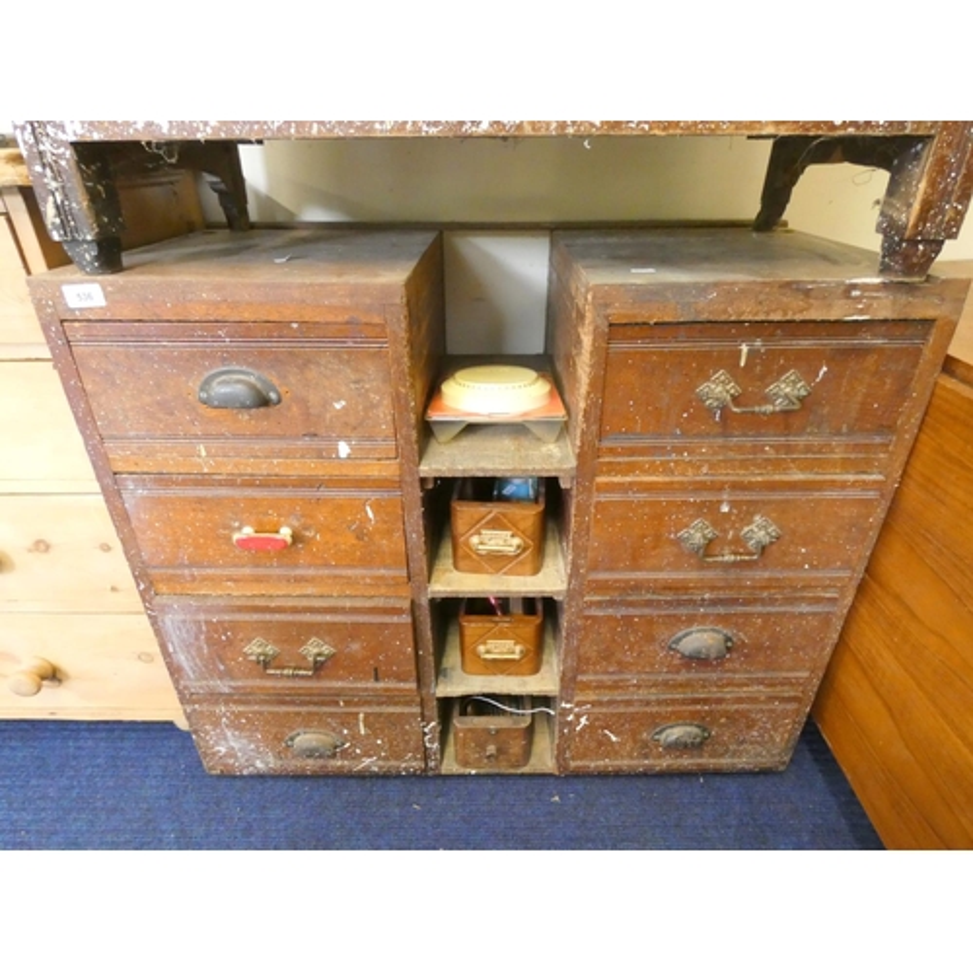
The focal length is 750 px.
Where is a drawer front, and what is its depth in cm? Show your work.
Pixel: (236, 390)
Opposite edges: (84, 382), (392, 405)
Span in the image = √((392 - 84)² + (405 - 382)²) = 309 px
Real span ≈ 37.7 cm
Distance = focal length · real span / span in the image = 750 · 37.7 / 309 = 91.5 cm
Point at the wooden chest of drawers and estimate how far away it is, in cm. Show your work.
Pixel: (724, 479)
Opposite edges: (662, 767), (775, 234)
Span in the image = √((775 - 662)² + (767 - 234)²) = 545 px
Real span ≈ 71.5 cm
Distance = focal length · real span / span in the image = 750 · 71.5 / 545 = 98.4 cm
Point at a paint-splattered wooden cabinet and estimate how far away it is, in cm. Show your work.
Pixel: (267, 479)
Opposite edges: (224, 234), (322, 771)
Span in the image = √((322 - 224)² + (771 - 234)²) = 546 px
Real span ≈ 71.5 cm
Distance = focal length · real span / span in the image = 750 · 71.5 / 546 = 98.2 cm
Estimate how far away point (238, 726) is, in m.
1.20
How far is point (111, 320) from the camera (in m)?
0.88
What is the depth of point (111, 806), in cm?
125.4
